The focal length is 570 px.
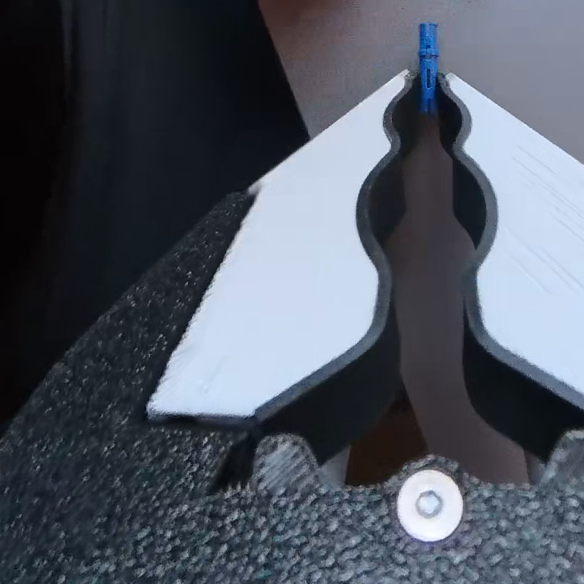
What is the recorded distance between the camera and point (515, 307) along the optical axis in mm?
74

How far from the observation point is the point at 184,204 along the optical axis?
0.909 feet

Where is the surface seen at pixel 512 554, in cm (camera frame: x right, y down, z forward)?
(1.9, 2.1, 5.3)

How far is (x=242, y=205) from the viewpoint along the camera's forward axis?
0.318ft

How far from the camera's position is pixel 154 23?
0.893ft

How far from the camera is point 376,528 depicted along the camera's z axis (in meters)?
0.06

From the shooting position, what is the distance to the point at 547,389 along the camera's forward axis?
66mm

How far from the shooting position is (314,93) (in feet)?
0.51

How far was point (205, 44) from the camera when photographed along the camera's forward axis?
0.872 ft

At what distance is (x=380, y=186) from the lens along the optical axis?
97 millimetres
